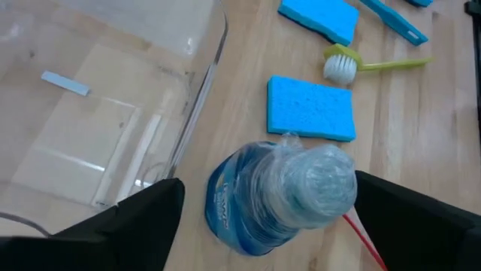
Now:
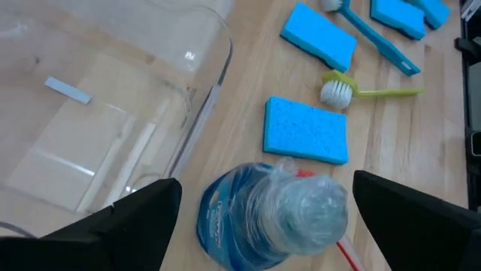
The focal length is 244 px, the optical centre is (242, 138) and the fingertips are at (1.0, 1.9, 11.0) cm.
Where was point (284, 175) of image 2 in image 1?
[288, 149]
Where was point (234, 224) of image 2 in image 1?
[240, 204]
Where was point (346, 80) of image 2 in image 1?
[350, 54]
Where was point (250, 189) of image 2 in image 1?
[254, 167]
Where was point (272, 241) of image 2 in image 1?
[279, 216]
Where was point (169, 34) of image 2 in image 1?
[164, 18]
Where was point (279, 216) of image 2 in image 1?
[285, 190]
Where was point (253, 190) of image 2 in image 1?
[257, 167]
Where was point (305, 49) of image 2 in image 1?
[305, 24]
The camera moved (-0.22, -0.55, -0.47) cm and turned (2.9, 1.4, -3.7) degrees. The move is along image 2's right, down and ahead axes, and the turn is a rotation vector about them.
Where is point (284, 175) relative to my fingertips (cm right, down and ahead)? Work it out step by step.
Match in image 1: (288, 149)
Lens distortion: small
With the camera's turn undone = (288, 149) rotated by (-2.9, -1.4, 3.7) degrees = (281, 164)
Parallax in y = 164 - 175 = -11 px
Pixels from centre = 164 - 138 = 26 px
Depth = (focal length · move down - pixels from centre · move ahead) / parallax = (244 · (-0.55) - 26 · (-0.47)) / (-11) = (-134.2 - (-12.22)) / (-11) = -121.98 / (-11) = 11.1 cm
Right of the camera = (x - centre x) · depth / focal length = (284 - 242) · 11.1 / 244 = 1.9 cm
Down from the camera = (y - centre y) · depth / focal length = (175 - 138) · 11.1 / 244 = 1.7 cm
Offset = (right, down, depth) - fingertips = (1.9, 1.7, 11.1) - (1.0, 1.9, 11.0) = (0.9, -0.2, 0.1) cm
Would the fingertips close on that exact spot? yes
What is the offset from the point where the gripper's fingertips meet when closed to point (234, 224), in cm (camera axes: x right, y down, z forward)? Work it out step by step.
Match in image 1: (240, 204)
Lens distortion: small
With the camera's turn undone = (240, 204) rotated by (-2.9, -1.4, 3.7) degrees = (229, 217)
Parallax in y = 217 - 224 = -7 px, too small to triangulate
Depth by eye ≈ 12.5 cm
Right of the camera = (x - centre x) · depth / focal length = (234 - 242) · 12.5 / 244 = -0.4 cm
Down from the camera = (y - centre y) · depth / focal length = (224 - 138) · 12.5 / 244 = 4.4 cm
Offset = (right, down, depth) - fingertips = (-0.4, 4.4, 12.5) - (1.0, 1.9, 11.0) = (-1.4, 2.5, 1.5) cm
Would the fingertips close on that exact spot? no
